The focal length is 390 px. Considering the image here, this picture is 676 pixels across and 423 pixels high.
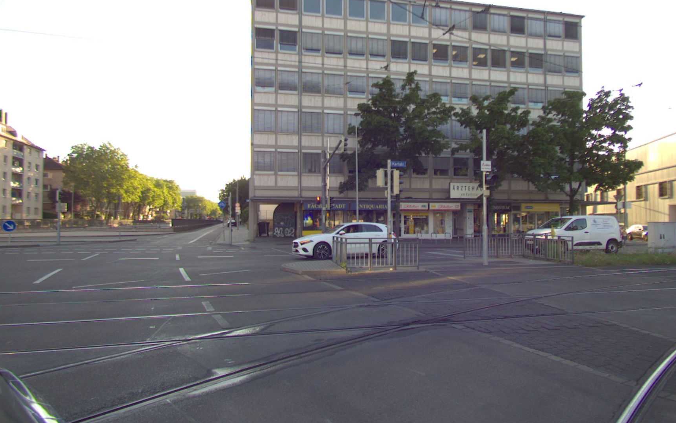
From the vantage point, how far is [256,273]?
1135 centimetres

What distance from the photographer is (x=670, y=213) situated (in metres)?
45.9

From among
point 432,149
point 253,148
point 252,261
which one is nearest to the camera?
point 252,261

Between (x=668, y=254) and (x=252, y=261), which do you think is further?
(x=668, y=254)

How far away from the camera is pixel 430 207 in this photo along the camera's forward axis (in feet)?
105

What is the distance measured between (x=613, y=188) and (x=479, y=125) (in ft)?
38.7

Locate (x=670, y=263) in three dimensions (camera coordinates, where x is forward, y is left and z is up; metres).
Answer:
(13.59, -11.69, -1.77)

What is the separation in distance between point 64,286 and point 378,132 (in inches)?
814

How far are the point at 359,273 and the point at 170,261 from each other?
7.97 meters

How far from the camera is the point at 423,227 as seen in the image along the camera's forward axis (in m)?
32.3

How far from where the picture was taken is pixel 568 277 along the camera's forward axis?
1073 centimetres

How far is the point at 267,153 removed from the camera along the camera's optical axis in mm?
29909

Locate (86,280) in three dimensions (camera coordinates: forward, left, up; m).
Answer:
(10.12, 6.37, -1.68)

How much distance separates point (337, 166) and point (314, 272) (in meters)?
20.9

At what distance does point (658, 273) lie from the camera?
11.6 meters

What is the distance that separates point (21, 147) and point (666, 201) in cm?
10540

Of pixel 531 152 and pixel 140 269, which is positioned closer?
pixel 140 269

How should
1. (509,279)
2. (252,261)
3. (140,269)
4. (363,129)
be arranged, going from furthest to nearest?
(363,129) > (252,261) > (140,269) > (509,279)

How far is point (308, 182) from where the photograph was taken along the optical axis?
1199 inches

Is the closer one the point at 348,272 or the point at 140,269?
the point at 348,272

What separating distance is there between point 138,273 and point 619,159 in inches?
1203

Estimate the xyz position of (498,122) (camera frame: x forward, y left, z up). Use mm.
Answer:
(26003, -10717, 5761)

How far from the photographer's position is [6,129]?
71.8 m
